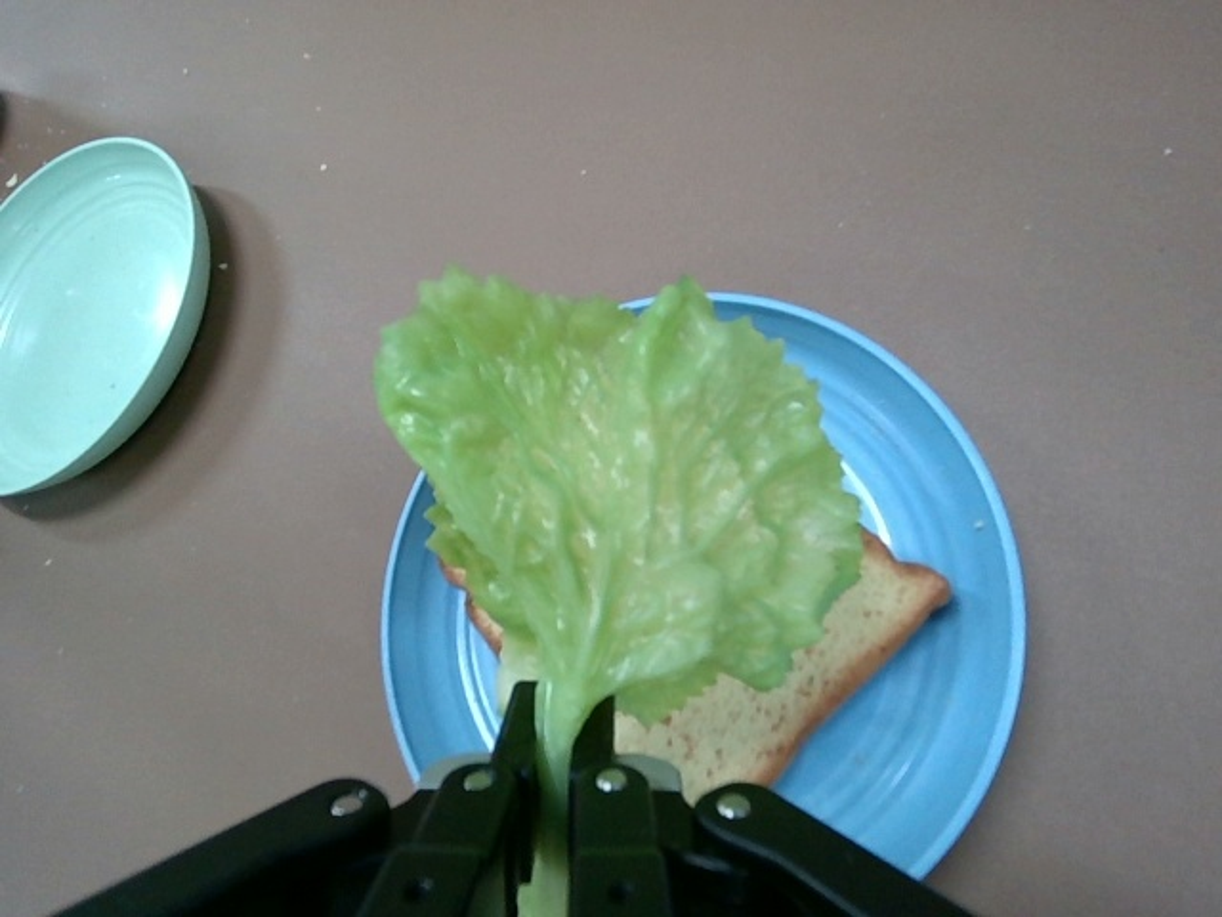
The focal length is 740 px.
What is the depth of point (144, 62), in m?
0.465
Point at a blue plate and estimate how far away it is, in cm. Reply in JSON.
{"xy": [946, 518], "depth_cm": 21.1}
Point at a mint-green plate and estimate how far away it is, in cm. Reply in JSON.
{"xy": [77, 325], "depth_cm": 40.2}
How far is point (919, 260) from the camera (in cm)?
25.5
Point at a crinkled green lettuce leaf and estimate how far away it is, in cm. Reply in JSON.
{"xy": [611, 518], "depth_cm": 13.1}
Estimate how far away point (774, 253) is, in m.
0.275
